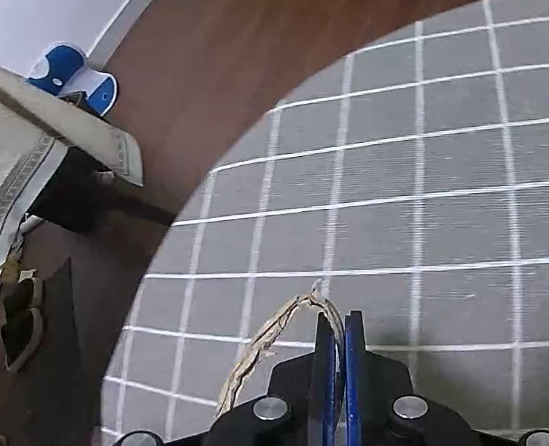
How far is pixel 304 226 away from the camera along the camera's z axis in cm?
20.5

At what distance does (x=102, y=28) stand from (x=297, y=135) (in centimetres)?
197.0

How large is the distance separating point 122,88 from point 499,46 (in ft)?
5.401

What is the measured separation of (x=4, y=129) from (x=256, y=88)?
72.5 centimetres

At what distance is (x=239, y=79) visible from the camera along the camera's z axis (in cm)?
117.3

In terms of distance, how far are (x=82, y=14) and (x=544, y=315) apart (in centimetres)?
209.6

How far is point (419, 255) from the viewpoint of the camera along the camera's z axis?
0.168m

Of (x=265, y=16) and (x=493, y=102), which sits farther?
(x=265, y=16)

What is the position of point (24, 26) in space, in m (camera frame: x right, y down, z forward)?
(-1.126, -0.822, 1.488)

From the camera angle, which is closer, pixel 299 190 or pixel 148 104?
pixel 299 190

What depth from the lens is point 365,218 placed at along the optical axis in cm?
18.9

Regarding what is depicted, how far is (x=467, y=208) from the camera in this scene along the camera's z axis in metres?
0.164

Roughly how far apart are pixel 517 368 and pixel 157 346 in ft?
0.593

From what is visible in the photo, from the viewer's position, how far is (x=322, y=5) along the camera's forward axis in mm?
1128

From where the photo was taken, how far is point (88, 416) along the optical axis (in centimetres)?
99.8

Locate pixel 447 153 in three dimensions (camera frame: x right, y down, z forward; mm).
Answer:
(77, -31, 178)

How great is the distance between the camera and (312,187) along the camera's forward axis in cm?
21.1

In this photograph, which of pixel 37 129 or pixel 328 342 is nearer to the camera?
pixel 328 342

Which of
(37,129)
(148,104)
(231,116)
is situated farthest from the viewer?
(148,104)

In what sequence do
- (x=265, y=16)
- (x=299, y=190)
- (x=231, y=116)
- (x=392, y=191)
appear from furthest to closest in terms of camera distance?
(x=265, y=16)
(x=231, y=116)
(x=299, y=190)
(x=392, y=191)

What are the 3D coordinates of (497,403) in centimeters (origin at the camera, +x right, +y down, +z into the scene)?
(7.8, 6.7, 13.0)

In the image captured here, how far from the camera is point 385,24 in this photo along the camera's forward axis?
964 millimetres

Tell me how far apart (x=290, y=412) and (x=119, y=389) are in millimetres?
187
